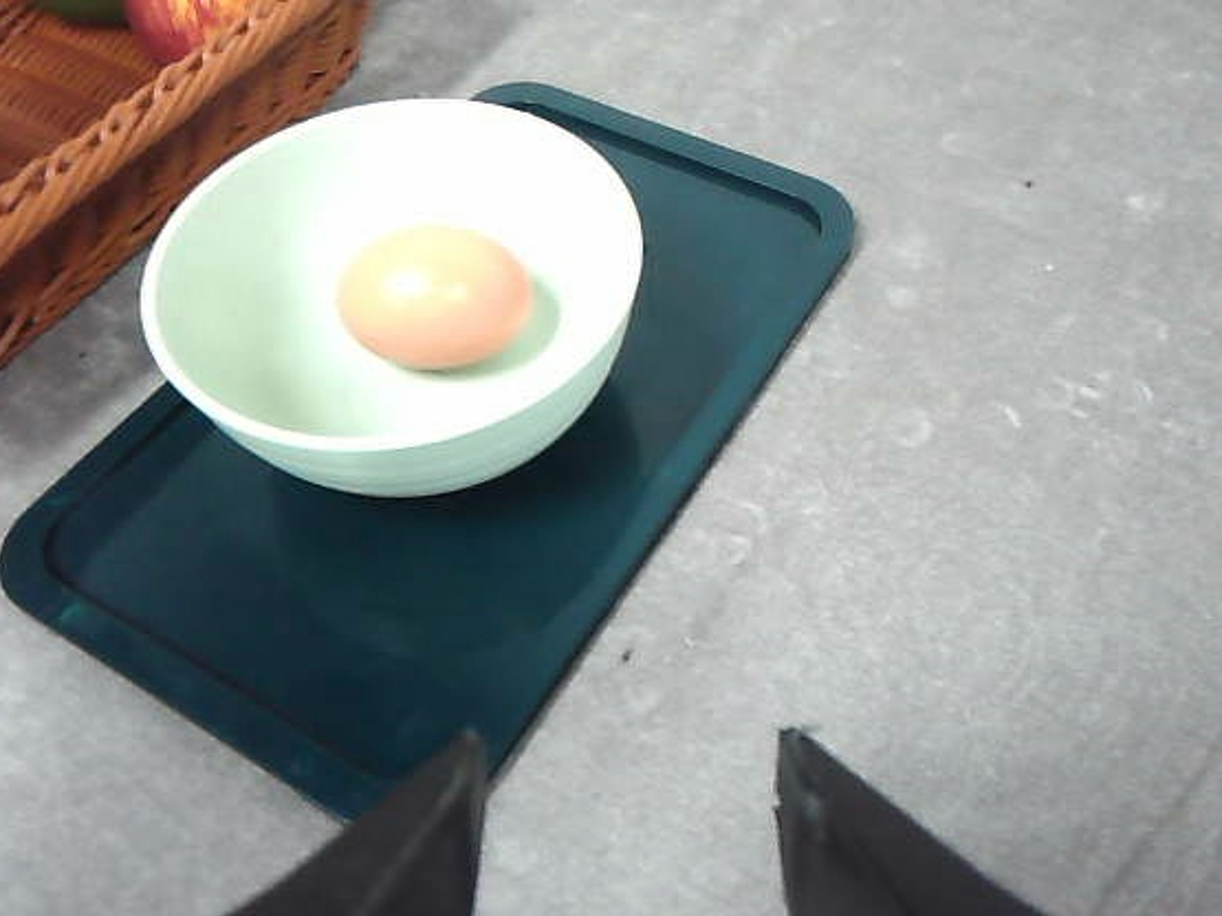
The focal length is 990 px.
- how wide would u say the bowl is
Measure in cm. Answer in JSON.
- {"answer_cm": 12.5}
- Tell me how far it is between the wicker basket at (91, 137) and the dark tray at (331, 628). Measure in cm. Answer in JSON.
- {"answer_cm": 16.5}
